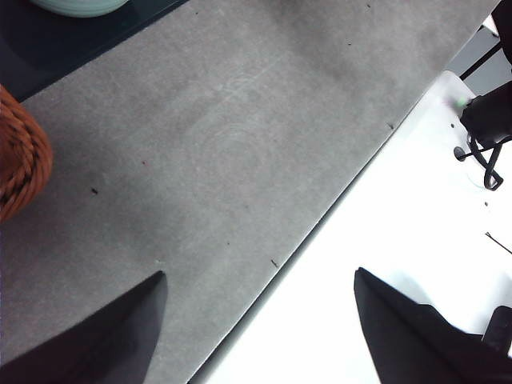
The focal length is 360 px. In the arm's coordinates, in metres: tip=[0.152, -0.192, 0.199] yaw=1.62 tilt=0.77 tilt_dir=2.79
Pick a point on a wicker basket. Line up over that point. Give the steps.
Wicker basket: at (26, 151)
Spot straight below the gripper: (183, 302)
Gap right in the picture ≈ -0.105 m
Gap up in the picture ≈ 0.079 m
Picture right, in the arm's axes = (cos(yaw), sin(yaw)) = (cos(1.62), sin(1.62)) = (-0.049, 0.999)
Picture up, in the arm's axes = (-sin(yaw), cos(yaw)) = (-0.999, -0.049)
Move = gap right · picture right + gap up · picture up = -0.105 · (-0.049, 0.999) + 0.079 · (-0.999, -0.049) = (-0.074, -0.109) m
New position = tip + move = (0.152, -0.192) + (-0.074, -0.109) = (0.078, -0.301) m
Length of the move = √((-0.074)² + (-0.109)²) = 0.132 m
Already lined up (within 0.02 m)? 0.132 ≥ 0.02, so no
